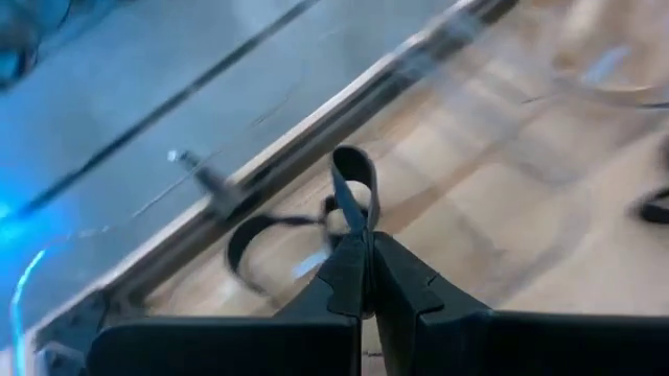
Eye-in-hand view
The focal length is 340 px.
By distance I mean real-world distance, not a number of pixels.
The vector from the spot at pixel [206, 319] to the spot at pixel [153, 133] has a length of 182.8 centimeters.
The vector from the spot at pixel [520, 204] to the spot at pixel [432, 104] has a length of 10.7 centimeters.
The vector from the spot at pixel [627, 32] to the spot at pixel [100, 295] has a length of 45.9 centimeters.
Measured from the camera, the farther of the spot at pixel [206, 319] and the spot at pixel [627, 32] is the spot at pixel [627, 32].
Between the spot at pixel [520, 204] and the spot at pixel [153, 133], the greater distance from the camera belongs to the spot at pixel [153, 133].
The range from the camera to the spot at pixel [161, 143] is 158.1 centimeters.
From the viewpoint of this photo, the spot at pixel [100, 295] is 26.2 centimeters away.
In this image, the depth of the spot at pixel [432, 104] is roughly 28.6 centimeters.
